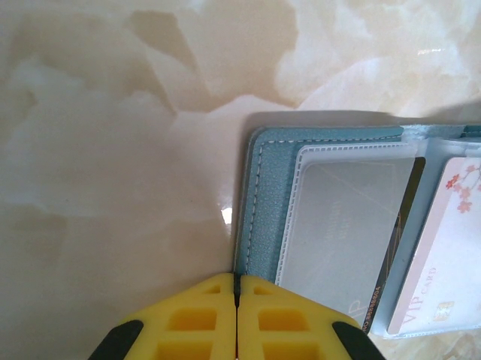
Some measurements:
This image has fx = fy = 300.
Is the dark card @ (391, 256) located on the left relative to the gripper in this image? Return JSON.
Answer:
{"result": false}
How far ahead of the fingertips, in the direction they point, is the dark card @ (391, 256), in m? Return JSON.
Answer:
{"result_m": 0.023}
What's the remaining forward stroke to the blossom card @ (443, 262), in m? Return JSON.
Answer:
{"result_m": 0.029}
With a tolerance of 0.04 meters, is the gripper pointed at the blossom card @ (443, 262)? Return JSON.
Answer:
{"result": false}
